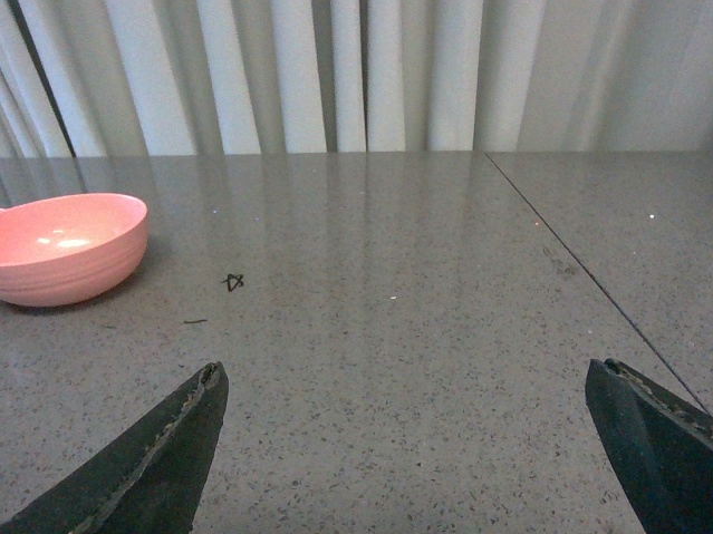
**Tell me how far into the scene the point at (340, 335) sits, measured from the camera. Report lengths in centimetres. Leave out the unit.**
30.7

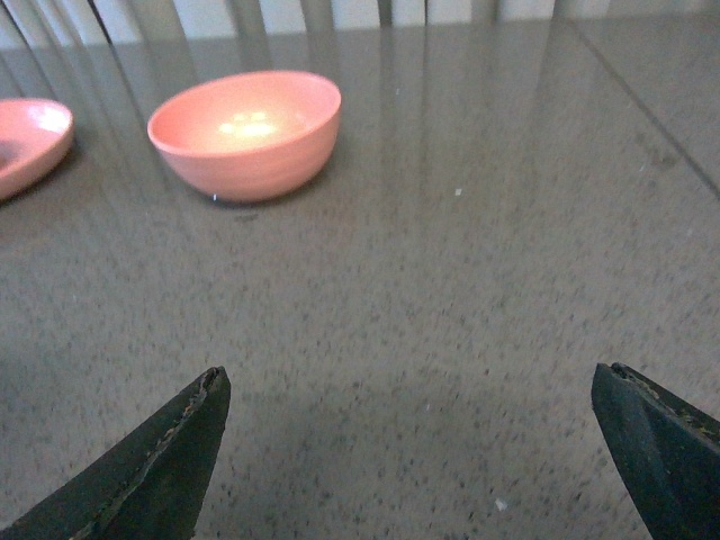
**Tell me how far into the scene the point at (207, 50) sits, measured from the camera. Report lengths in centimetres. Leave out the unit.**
62.1

